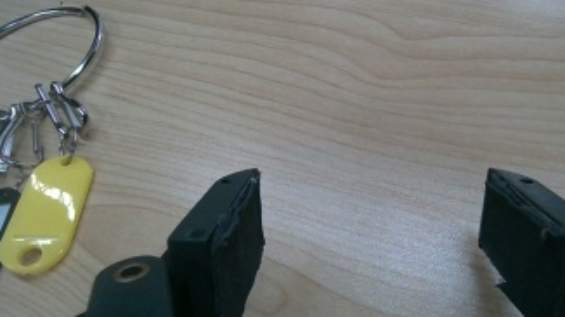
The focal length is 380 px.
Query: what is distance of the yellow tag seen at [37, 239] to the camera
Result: Somewhere near 0.133m.
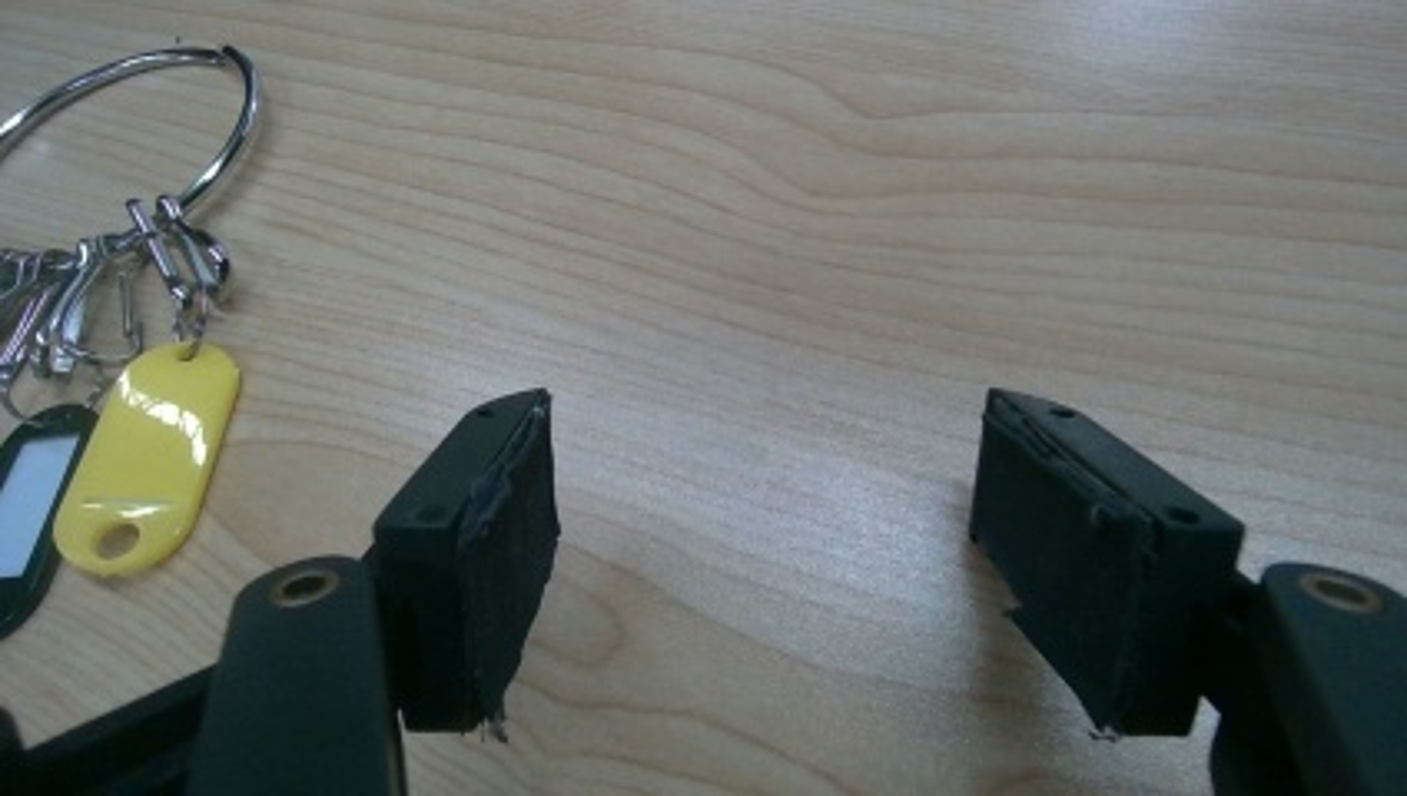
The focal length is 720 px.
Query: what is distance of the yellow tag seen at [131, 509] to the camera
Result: Somewhere near 0.129m.
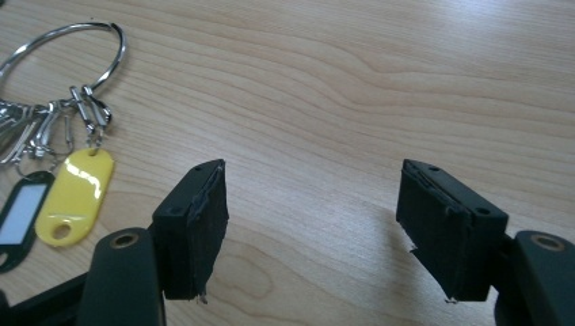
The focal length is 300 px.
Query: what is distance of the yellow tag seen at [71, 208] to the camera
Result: Somewhere near 0.129m.
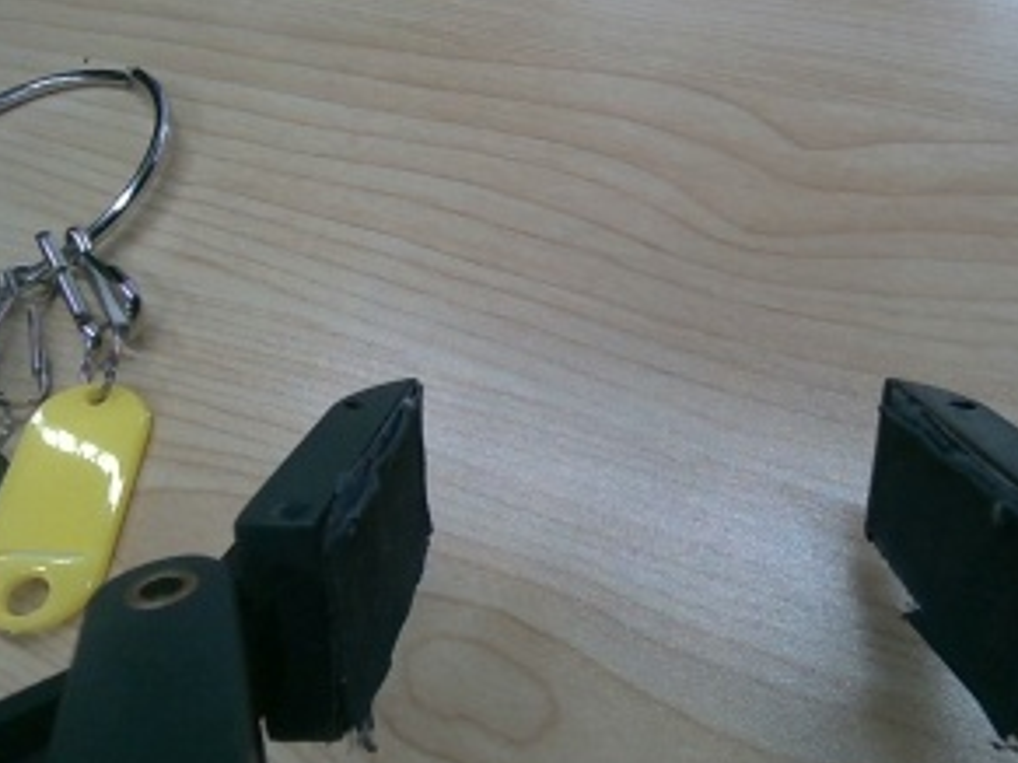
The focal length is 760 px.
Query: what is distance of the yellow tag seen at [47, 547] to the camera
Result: Somewhere near 0.133m.
